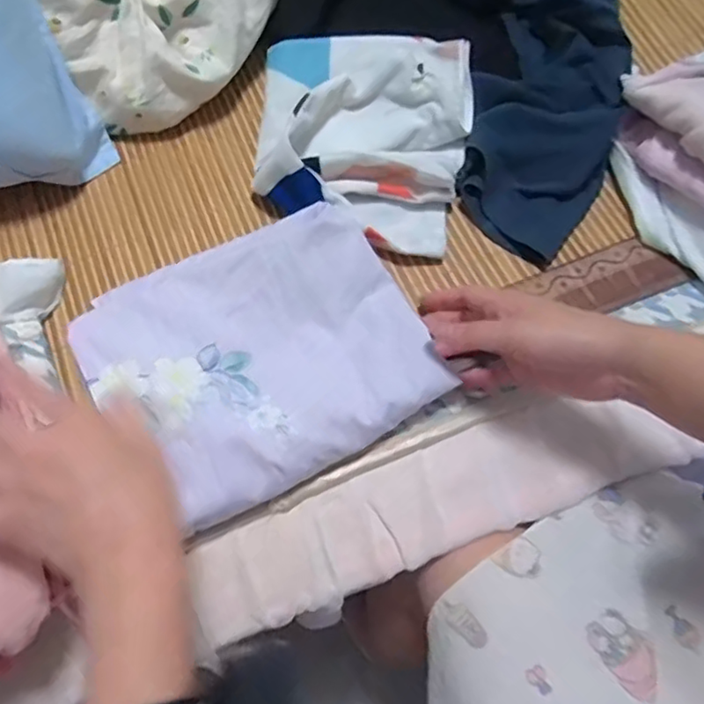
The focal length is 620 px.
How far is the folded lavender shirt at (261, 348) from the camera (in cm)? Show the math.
Edges: (96, 401), (373, 249)
Actual size ≈ 25.2 cm
Apparent size = √((373 − 96)² + (401 − 249)²) = 316 px
Depth = focal length × actual size / apparent size = 620 × 25.2 / 316 = 49.4 cm
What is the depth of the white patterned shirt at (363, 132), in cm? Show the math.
Edges: (393, 35), (393, 253)
Actual size ≈ 20.1 cm
Apparent size = 253 − 35 = 218 px
Depth = focal length × actual size / apparent size = 620 × 20.1 / 218 = 57.2 cm
